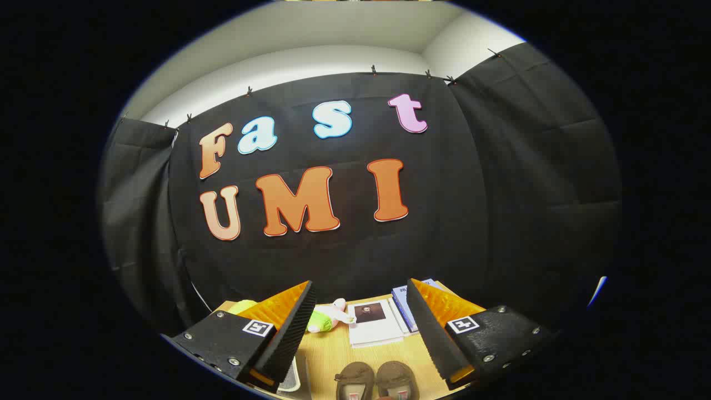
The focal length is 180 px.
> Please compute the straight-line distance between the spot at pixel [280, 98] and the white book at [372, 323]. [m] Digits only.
1.255
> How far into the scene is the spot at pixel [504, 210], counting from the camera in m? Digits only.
0.718
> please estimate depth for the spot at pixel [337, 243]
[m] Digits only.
0.784
